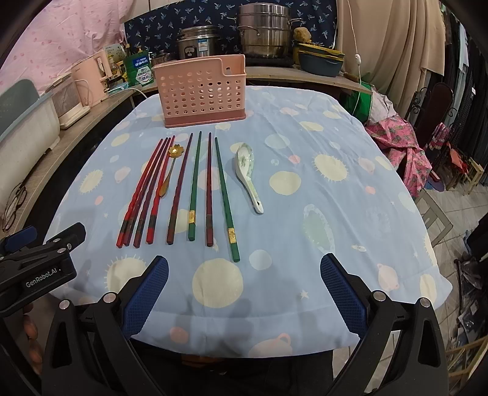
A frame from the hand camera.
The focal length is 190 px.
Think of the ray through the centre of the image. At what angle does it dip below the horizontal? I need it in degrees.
50
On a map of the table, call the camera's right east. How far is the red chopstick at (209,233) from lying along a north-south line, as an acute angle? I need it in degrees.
6
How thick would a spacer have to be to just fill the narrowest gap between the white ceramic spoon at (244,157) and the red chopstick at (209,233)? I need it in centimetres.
4
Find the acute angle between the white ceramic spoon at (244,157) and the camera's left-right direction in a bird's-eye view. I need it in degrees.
85
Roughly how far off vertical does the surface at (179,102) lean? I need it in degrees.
1
